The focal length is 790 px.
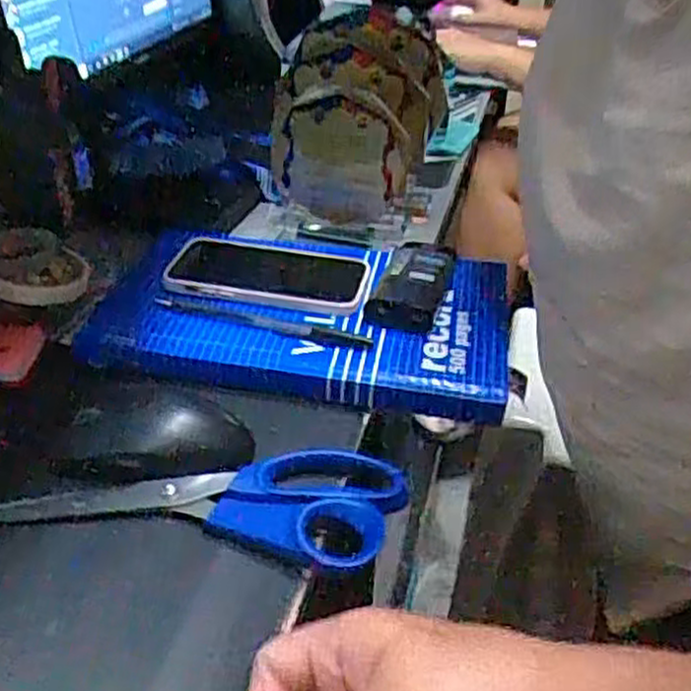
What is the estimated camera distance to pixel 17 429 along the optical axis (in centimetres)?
45.6

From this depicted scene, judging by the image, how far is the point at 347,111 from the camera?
2.039 ft

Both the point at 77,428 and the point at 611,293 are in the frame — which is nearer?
the point at 611,293

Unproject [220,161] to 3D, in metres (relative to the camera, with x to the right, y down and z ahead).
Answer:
(-0.123, -0.181, 0.764)

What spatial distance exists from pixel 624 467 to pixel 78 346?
353mm

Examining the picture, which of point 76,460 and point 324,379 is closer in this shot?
point 76,460

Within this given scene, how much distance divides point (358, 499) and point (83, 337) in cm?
23.9

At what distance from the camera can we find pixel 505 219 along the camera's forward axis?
1.195 metres

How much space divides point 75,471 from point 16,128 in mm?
332

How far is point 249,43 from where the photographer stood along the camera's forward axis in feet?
3.694

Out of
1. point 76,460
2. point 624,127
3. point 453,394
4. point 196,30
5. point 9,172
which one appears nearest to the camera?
point 624,127

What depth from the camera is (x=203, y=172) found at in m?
0.754

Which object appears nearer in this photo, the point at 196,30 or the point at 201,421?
the point at 201,421

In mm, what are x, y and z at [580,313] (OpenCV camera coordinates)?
(125, -17, 428)

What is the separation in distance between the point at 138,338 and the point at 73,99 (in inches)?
11.17

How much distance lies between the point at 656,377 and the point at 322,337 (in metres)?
0.212

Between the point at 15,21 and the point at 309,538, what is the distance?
0.584 m

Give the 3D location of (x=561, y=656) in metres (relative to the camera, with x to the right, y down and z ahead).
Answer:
(0.082, 0.118, 0.312)

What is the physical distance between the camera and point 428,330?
0.543m

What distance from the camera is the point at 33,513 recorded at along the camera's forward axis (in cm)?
41.7

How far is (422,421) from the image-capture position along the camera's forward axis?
49.9cm

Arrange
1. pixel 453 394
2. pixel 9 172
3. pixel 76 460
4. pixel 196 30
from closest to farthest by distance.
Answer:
1. pixel 76 460
2. pixel 453 394
3. pixel 9 172
4. pixel 196 30
